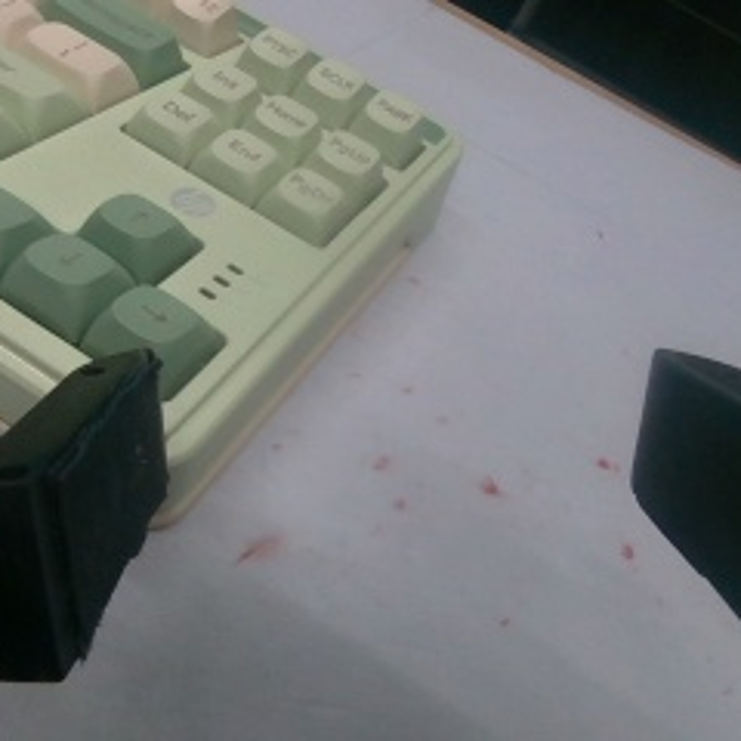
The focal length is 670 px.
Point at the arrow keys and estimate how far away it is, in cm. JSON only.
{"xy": [66, 270], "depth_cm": 11.9}
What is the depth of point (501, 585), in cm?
14.3
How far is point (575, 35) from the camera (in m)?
1.449
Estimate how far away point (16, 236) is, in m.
0.122
